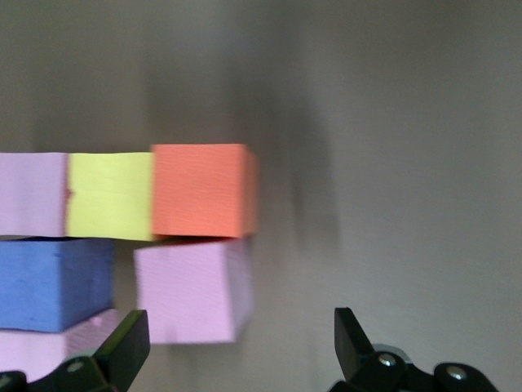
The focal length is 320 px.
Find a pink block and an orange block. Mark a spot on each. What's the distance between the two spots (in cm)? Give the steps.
Pink block: pixel (190, 288), depth: about 19.1 cm
Orange block: pixel (202, 190), depth: about 20.3 cm
Difference across the image: about 6.0 cm
Depth difference = 20.3 - 19.1 = 1.2 cm
Total distance = sqrt(difference across the image^2 + depth difference^2) = sqrt(6.0^2 + 1.2^2) = 6.1 cm
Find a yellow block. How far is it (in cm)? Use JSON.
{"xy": [109, 196], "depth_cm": 21.3}
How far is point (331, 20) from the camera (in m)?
0.255
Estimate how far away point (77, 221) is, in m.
0.215
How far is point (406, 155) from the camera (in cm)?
24.2
